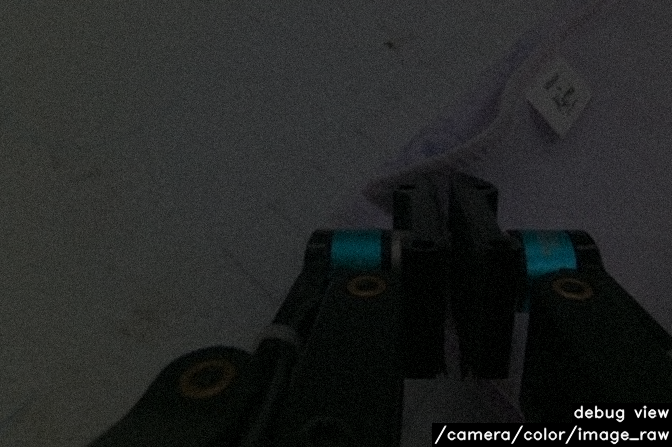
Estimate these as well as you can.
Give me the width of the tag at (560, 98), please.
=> About 2.2 cm.
